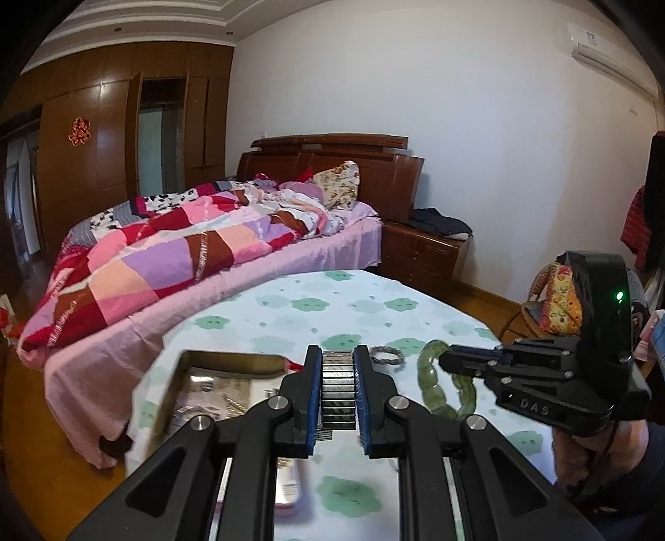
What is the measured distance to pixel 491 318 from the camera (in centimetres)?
153.7

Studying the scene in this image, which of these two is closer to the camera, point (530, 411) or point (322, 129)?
point (530, 411)

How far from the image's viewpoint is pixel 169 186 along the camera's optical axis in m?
2.842

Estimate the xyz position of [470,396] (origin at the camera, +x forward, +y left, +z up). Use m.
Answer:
(0.168, -0.106, -0.086)

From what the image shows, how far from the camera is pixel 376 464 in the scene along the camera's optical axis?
229mm

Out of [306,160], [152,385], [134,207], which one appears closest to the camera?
[152,385]

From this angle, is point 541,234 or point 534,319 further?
point 541,234

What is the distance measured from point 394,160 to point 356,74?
0.963 meters

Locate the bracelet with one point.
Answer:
(428, 371)

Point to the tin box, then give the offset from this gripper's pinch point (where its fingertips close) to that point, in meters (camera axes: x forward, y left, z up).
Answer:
[233, 356], offset (0.177, 0.133, -0.056)

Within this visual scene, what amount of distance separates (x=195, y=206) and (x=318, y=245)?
0.670 meters

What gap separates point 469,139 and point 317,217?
120.1cm

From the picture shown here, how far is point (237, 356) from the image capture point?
0.309 meters

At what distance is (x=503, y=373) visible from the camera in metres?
0.130

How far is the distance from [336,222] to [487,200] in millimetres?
1062

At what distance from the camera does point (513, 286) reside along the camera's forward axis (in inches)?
60.53

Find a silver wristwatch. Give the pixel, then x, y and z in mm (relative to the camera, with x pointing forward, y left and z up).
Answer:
[338,387], at (103, -1, -43)

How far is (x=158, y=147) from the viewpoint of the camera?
271.0 cm

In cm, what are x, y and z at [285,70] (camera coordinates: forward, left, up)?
(197.5, 53.6, 232.6)

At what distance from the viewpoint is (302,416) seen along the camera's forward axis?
7.5 centimetres
